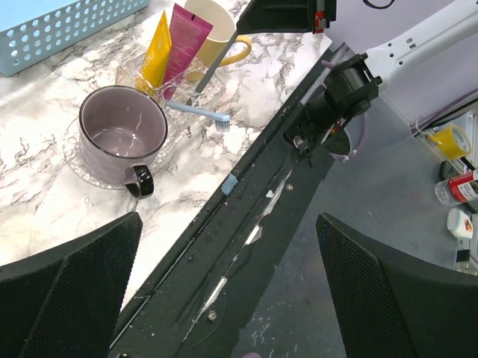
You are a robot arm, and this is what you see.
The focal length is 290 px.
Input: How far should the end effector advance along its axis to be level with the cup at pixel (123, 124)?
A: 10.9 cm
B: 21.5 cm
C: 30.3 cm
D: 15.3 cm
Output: B
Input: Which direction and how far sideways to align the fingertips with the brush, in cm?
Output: Left 1.2 cm.
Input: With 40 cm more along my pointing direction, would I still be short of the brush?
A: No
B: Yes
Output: A
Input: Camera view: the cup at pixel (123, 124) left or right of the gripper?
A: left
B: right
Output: A
